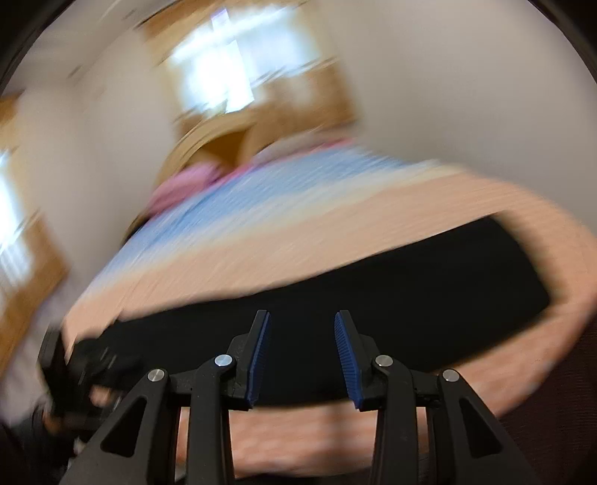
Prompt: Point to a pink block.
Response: pink block not found

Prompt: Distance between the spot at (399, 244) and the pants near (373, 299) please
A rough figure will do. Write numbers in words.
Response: nine centimetres

